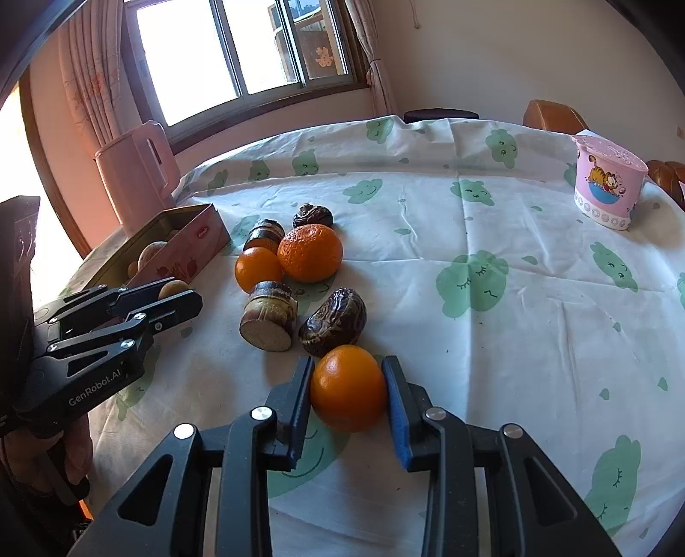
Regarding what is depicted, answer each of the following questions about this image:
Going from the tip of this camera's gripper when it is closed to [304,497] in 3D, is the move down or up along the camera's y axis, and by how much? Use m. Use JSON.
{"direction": "down", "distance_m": 0.054}

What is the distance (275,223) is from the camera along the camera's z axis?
21.7cm

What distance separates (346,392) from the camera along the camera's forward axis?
0.10 metres

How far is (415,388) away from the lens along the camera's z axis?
0.09m

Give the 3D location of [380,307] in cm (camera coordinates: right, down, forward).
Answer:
(2.2, 0.8, 16.2)

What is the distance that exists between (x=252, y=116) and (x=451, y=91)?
169.2 cm

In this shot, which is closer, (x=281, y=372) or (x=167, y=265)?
(x=281, y=372)

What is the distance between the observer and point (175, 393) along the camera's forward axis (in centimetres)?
14.2

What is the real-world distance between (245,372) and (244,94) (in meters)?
1.62

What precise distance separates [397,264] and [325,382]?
0.11 m

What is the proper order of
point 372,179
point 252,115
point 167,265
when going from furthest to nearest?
1. point 252,115
2. point 372,179
3. point 167,265

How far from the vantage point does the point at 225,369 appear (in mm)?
151

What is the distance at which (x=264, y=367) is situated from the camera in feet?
0.48

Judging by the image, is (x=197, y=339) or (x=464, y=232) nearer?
(x=197, y=339)

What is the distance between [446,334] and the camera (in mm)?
136

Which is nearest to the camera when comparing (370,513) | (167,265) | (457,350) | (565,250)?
(370,513)

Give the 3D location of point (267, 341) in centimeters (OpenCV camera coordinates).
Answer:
(-4.6, 2.7, 14.7)

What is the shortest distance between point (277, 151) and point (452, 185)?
0.937 feet

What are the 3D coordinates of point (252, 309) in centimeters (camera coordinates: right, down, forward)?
(-5.2, 0.8, 14.1)

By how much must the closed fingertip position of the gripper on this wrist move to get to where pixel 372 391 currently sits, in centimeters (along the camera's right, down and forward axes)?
(1.0, 0.1, -3.2)

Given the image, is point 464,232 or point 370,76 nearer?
point 464,232

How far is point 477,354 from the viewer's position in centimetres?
12.3

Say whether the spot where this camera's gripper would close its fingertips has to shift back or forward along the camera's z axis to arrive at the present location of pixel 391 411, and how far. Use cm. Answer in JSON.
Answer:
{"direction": "back", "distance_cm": 3.8}

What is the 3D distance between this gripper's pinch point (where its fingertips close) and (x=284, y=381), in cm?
3.9

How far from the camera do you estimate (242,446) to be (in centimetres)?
6.0

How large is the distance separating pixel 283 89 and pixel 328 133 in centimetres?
148.7

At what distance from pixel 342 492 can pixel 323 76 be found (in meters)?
2.22
